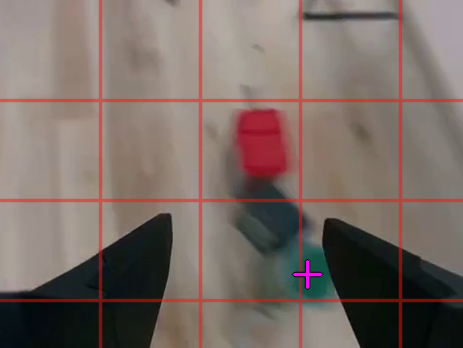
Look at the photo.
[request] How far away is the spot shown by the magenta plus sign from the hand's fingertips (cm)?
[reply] around 13.0 cm
